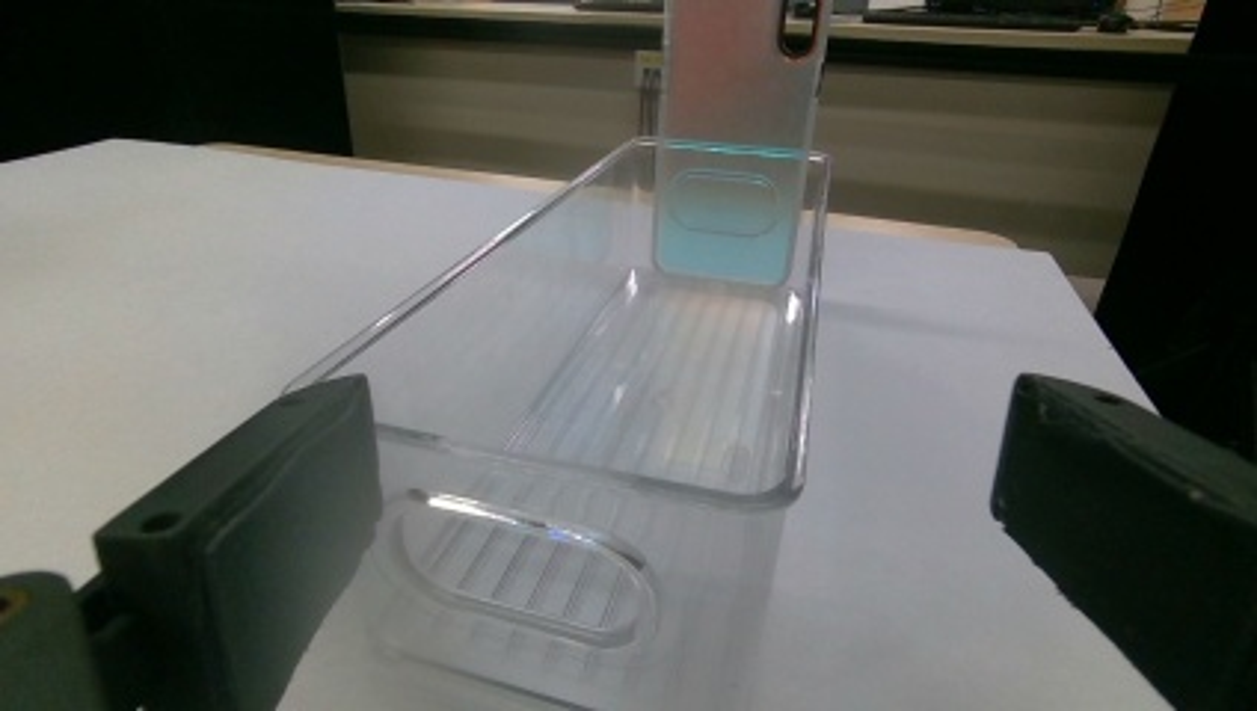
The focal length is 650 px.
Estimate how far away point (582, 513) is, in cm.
11.4
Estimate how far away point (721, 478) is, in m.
0.216
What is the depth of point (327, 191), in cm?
47.5
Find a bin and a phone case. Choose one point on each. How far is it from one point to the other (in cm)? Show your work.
Bin: at (624, 401), depth ≈ 25.4 cm
Phone case: at (736, 134), depth ≈ 31.2 cm
Offset across the image ≈ 13.6 cm
Depth offset = 31.2 - 25.4 = 5.8 cm
Distance = √(offset across the image² + depth offset²) = √(13.6² + 5.8²) = 14.8 cm
